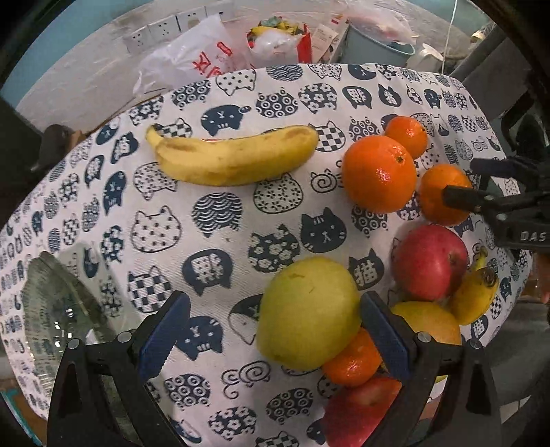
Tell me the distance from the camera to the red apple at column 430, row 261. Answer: 0.124 m
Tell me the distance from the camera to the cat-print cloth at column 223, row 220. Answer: 0.163 m
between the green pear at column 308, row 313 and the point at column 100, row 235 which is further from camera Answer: The point at column 100, row 235
